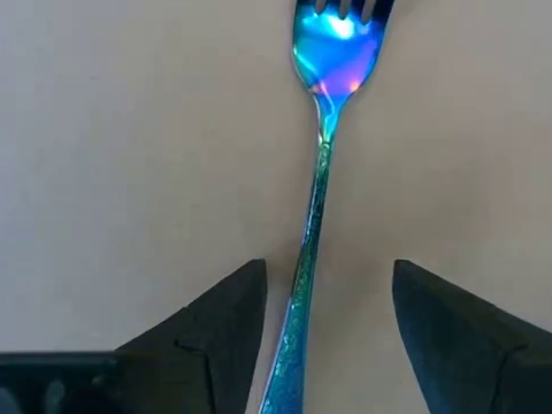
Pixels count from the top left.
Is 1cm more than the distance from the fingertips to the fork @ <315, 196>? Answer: no
